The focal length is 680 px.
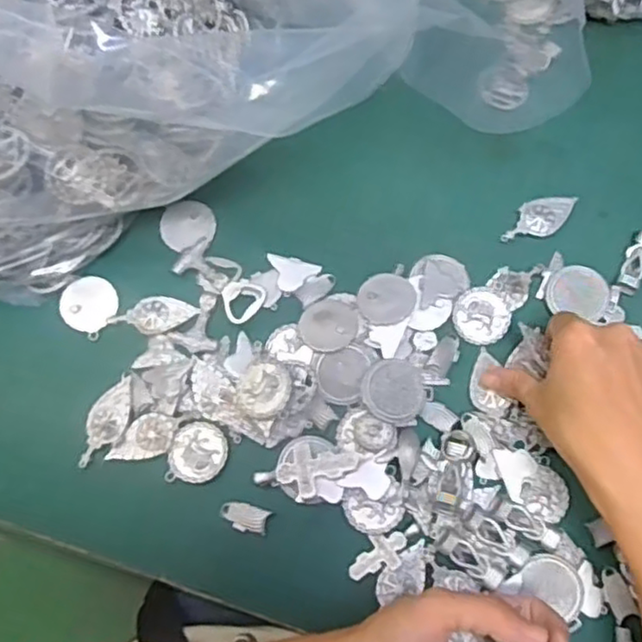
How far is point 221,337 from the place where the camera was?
1.471ft

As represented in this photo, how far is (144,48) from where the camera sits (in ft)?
1.328

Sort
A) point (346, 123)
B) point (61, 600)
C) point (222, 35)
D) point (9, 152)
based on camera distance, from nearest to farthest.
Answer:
point (9, 152)
point (222, 35)
point (346, 123)
point (61, 600)

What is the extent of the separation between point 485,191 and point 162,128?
21.9cm

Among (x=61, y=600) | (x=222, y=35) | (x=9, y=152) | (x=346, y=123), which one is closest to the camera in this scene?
(x=9, y=152)

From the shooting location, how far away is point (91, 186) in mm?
407

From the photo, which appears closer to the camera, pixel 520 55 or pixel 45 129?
pixel 45 129

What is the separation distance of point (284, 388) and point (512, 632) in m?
0.184

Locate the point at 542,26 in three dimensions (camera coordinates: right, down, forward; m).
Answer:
(0.164, -0.218, 0.506)

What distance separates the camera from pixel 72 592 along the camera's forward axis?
1.070 meters

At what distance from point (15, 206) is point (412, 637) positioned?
12.78 inches

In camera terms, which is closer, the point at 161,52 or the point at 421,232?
the point at 161,52

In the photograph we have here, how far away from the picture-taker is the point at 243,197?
0.476m

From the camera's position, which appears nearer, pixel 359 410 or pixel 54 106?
pixel 54 106

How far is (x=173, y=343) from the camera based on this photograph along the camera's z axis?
0.448 metres

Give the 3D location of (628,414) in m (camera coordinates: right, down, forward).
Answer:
(0.151, 0.046, 0.333)

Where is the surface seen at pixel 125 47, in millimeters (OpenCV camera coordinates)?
(-113, -158, 400)

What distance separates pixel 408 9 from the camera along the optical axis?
0.499 m

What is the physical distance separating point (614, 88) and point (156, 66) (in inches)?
12.68

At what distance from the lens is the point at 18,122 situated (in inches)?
15.06

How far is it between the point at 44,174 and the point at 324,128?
190 mm

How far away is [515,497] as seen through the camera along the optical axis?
1.364ft

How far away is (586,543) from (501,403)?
9.7cm
